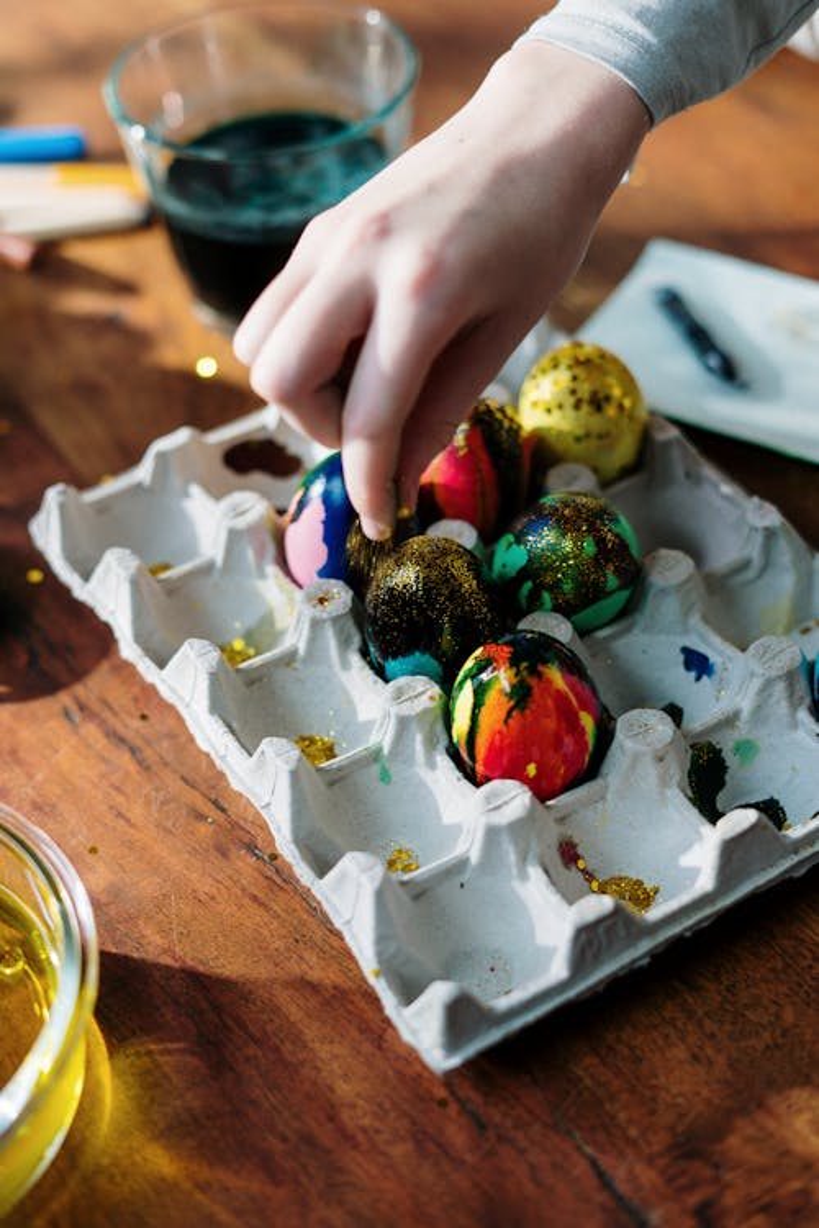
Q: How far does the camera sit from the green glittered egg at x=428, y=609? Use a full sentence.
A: Seen from the camera, the green glittered egg at x=428, y=609 lies at a depth of 64.6 cm.
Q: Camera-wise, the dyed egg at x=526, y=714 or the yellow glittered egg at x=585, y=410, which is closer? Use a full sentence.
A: Of the two, the dyed egg at x=526, y=714 and the yellow glittered egg at x=585, y=410, the one nearest the camera is the dyed egg.
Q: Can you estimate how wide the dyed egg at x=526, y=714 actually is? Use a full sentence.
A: A gripper closing on the dyed egg at x=526, y=714 needs an opening of about 4.4 cm.
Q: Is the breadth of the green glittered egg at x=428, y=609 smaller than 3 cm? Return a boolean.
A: False
